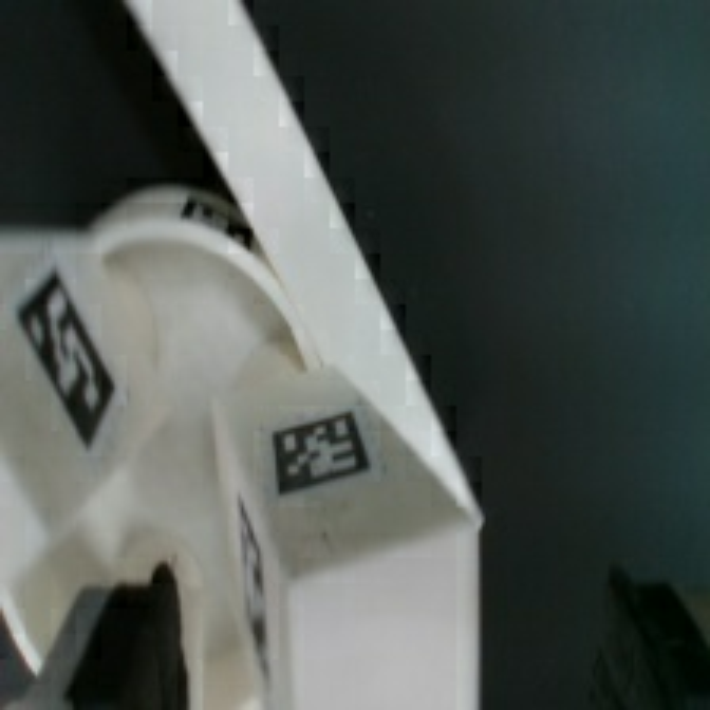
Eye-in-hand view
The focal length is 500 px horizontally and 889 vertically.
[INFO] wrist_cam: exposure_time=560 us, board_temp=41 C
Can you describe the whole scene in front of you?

White pieces fill the left and middle of the view, including a rounded dish-like part, a blocky piece with markers on two of its faces, and a long slanted strip. The background is dark and mostly empty on the right. Blurry dark gripper fingers show at the bottom left and bottom right.

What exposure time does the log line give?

560 us

Calculate the distance from the point at (343, 508) to the long white bar at (293, 198). (Unit: inches)

2 inches

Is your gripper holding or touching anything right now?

I can't see anything clearly held between my fingers, which look spread apart.

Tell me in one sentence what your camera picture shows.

It shows a close-up of white parts, some carrying black-and-white square markers, against a dark background.

depth from camera for the point at (343, 508)
(Unit: inches)

4 inches

i need the depth for the long white bar at (293, 198)
(Unit: inches)

5 inches

